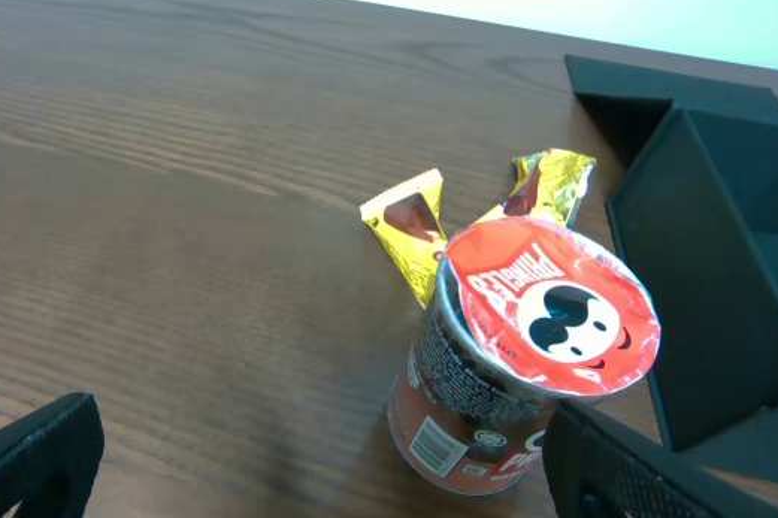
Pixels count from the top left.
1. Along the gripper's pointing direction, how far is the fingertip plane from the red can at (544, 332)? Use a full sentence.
Counting only the direction the gripper points, the red can at (544, 332) is ahead of the jaw tips by 5.0 cm.
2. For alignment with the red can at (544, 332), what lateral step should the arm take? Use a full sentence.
The horizontal offset in the image from the tool tip to the red can at (544, 332) is 6.8 cm right.
